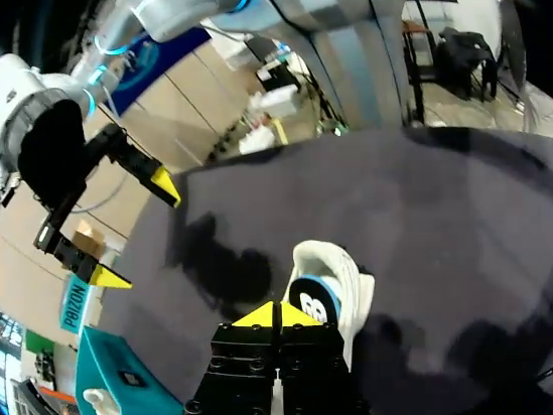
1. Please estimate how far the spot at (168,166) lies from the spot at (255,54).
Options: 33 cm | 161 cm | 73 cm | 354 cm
161 cm
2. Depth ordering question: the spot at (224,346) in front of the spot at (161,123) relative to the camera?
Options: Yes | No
Yes
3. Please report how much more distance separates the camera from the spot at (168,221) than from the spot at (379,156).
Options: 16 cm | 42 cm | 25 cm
25 cm
